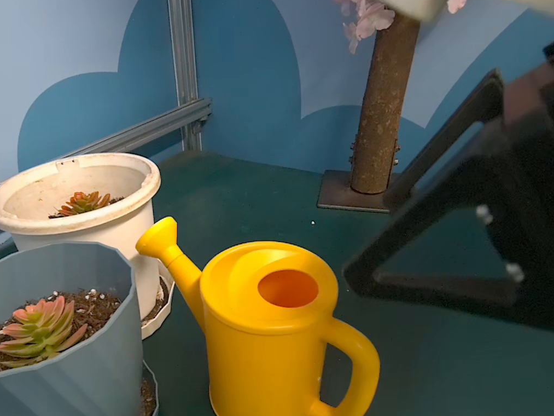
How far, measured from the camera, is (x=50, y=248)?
0.876 feet

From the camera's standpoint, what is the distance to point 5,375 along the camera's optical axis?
6.32 inches

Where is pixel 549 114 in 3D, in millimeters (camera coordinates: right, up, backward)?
(83, 26, -142)

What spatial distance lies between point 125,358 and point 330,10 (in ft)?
2.03

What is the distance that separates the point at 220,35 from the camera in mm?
756

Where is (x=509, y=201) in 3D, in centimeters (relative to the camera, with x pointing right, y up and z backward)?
(7.4, 0.1, -14.2)

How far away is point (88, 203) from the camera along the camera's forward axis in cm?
33.6

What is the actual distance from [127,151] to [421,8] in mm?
562

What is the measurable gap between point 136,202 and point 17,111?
0.35 metres

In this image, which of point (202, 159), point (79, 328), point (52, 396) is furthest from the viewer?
point (202, 159)

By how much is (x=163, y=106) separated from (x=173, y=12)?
16.1 cm

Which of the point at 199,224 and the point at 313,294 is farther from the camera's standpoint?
the point at 199,224

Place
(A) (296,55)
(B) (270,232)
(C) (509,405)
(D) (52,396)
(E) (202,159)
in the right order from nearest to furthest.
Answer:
(D) (52,396) → (C) (509,405) → (B) (270,232) → (A) (296,55) → (E) (202,159)

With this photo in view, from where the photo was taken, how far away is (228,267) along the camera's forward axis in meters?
0.26

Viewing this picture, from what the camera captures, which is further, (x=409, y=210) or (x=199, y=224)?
(x=199, y=224)

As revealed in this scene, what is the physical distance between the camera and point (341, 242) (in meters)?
0.52

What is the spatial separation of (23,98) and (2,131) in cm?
5.6

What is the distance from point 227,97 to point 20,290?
2.011ft

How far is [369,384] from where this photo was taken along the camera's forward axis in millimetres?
243

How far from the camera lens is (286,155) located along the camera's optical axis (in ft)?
2.60

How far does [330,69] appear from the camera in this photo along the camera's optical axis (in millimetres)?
702

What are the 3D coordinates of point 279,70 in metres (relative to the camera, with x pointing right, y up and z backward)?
(-0.004, 0.234, -0.736)

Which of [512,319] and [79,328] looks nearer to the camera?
[512,319]
